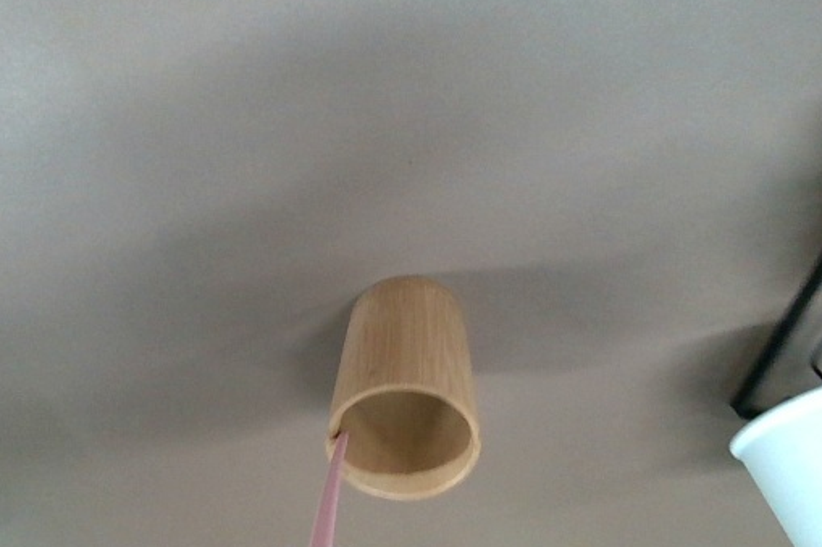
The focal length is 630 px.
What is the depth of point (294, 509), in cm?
54.5
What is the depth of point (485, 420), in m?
0.473
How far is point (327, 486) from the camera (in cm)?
24.4
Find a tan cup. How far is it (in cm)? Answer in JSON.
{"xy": [415, 423], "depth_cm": 39.3}
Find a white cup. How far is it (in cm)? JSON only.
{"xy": [803, 450], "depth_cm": 32.2}
